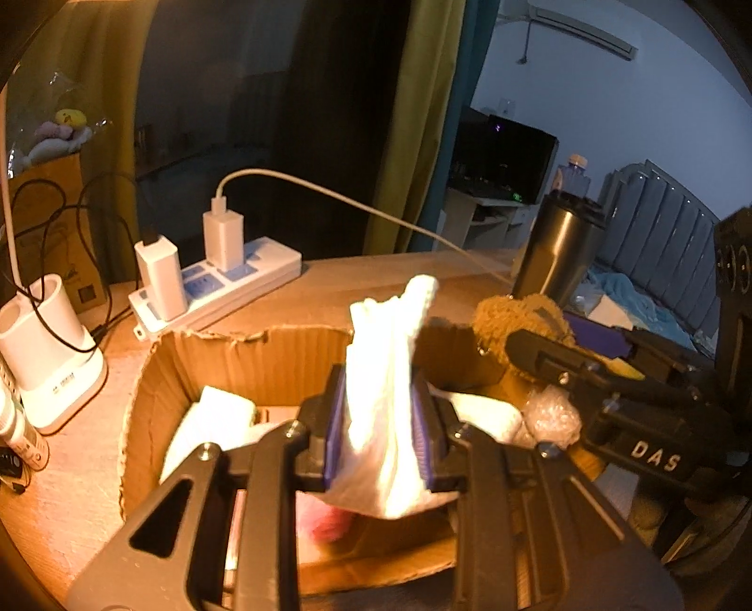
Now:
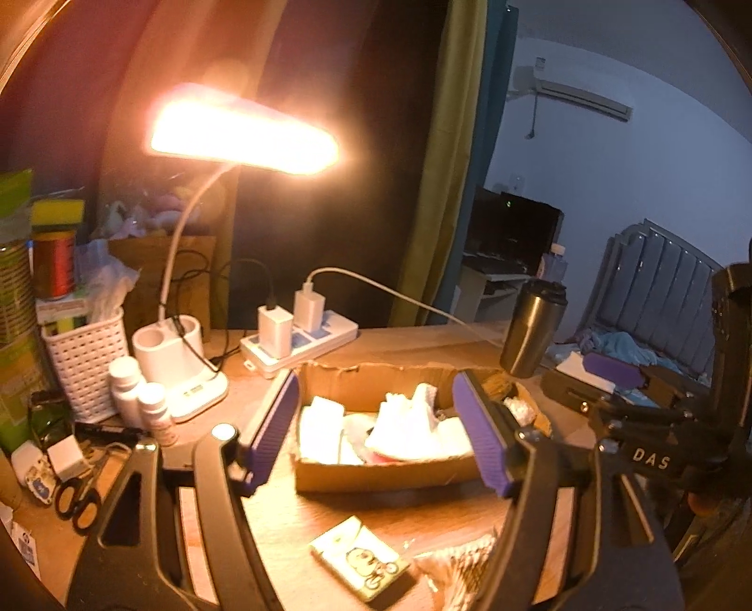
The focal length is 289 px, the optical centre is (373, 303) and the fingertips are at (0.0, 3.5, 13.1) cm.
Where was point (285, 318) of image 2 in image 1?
[160, 255]
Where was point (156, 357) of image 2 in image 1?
[14, 345]
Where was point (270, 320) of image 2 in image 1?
[143, 261]
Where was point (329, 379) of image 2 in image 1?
[219, 357]
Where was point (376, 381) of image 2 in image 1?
[301, 355]
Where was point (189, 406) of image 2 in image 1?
[57, 409]
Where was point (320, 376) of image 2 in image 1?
[203, 353]
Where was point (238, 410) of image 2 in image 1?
[119, 406]
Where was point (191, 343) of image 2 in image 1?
[45, 316]
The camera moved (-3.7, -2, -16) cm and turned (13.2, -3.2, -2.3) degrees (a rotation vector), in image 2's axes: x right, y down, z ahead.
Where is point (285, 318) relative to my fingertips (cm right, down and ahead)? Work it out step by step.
Same point in image 1: (160, 255)
Lens distortion: too large to triangulate
Depth ≈ 34.3 cm
Right of the camera ≈ -10.9 cm
Down from the camera ≈ 1.8 cm
From the fingertips = (right, down, depth) - fingertips = (-10.9, 1.8, 34.3) - (0.0, 3.5, 13.1) = (-10.9, -1.7, 21.2) cm
Would closing now pinch that exact spot? no
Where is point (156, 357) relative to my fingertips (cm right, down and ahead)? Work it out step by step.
Same point in image 1: (14, 345)
Lens distortion: too large to triangulate
Depth ≈ 23.9 cm
Right of the camera ≈ -23.2 cm
Down from the camera ≈ 5.8 cm
From the fingertips = (right, down, depth) - fingertips = (-23.2, 5.8, 23.9) - (0.0, 3.5, 13.1) = (-23.2, 2.3, 10.8) cm
Would closing now pinch that exact spot? no
